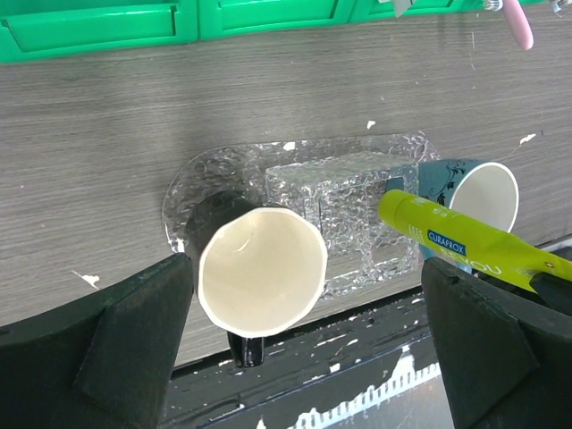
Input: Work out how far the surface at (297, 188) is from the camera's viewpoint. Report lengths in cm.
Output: 27.2 cm
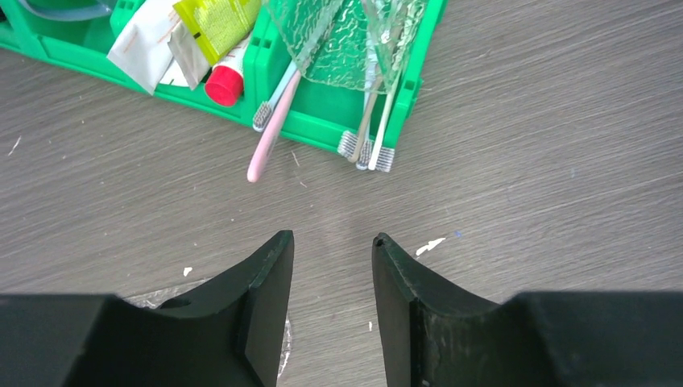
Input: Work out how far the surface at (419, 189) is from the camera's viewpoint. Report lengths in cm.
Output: 32.1 cm
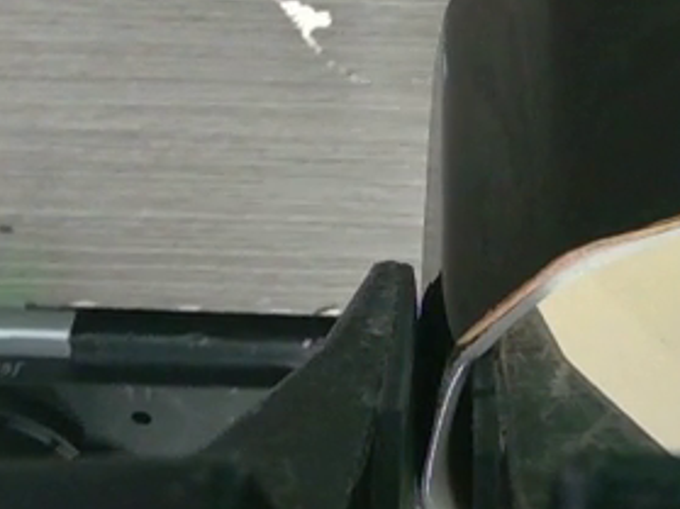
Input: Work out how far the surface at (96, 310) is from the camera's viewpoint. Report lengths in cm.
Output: 31.5 cm
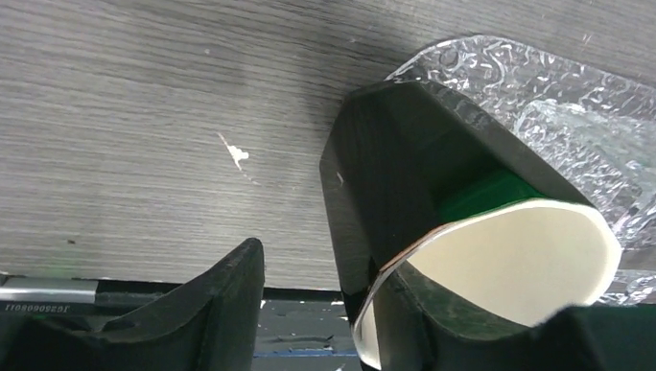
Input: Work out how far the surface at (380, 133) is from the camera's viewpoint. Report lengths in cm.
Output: 15.6 cm
